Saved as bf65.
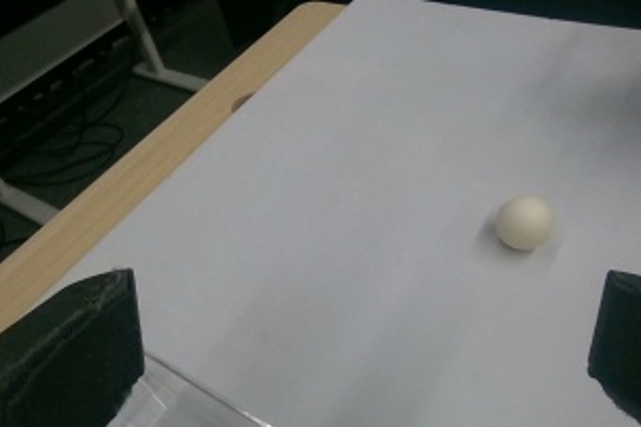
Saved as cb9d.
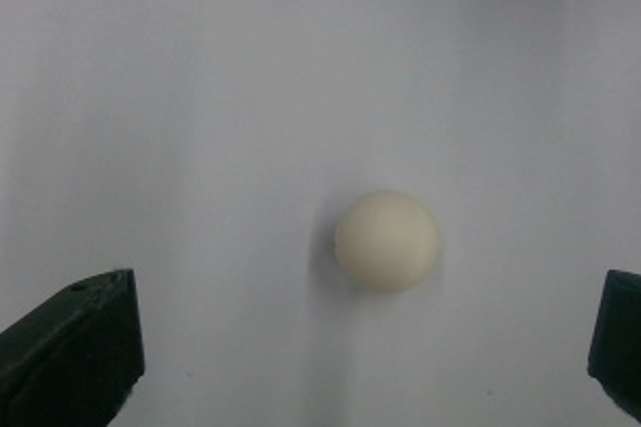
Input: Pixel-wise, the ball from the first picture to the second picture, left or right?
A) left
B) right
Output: A) left
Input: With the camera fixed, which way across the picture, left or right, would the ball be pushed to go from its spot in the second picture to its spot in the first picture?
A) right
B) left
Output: A) right
